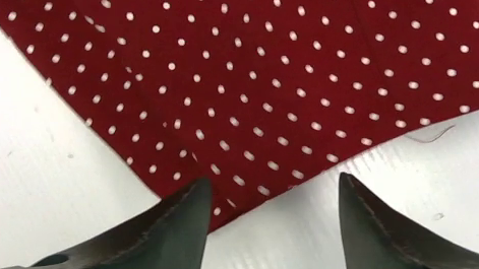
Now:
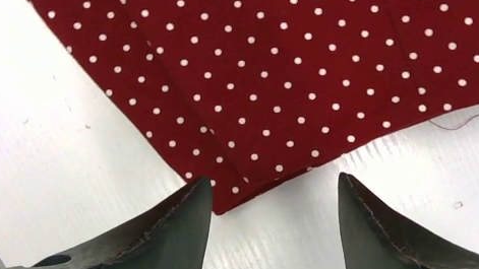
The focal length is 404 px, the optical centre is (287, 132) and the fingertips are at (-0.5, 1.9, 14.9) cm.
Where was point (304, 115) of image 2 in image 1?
[286, 136]
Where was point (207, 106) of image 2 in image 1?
[188, 131]
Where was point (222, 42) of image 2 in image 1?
[201, 68]
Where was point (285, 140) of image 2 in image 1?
[267, 162]
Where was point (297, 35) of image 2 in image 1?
[274, 58]
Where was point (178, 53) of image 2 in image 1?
[157, 80]
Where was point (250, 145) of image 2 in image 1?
[232, 169]
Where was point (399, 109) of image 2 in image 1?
[378, 125]
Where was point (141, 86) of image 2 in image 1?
[121, 114]
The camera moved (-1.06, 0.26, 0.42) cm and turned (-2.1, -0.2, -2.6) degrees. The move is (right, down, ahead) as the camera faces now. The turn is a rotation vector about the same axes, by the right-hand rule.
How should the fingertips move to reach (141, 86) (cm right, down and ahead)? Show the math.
Match in image 1: (121, 114)
Lens distortion: small
With the camera's turn undone = (121, 114) rotated by (2.1, 0.2, 2.6) degrees = (124, 92)
Parallax in x = 124 - 141 = -17 px
Pixels from centre = 124 - 287 = -163 px
Depth = (focal length * move right - pixels from centre * move ahead) / parallax = (404 * (-1.06) - (-163) * 0.42) / (-17) = (-428.24 - (-68.46)) / (-17) = -359.78 / (-17) = 21.2 cm
Right of the camera = (x - centre x) * depth / focal length = (141 - 287) * 21.2 / 404 = -7.7 cm
Down from the camera = (y - centre y) * depth / focal length = (86 - 132) * 21.2 / 404 = -2.4 cm
From the fingertips = (right, down, depth) - fingertips = (-7.7, -2.4, 21.2) - (-0.5, 1.9, 14.9) = (-7.2, -4.3, 6.3) cm
Is that point where the fingertips would close? no
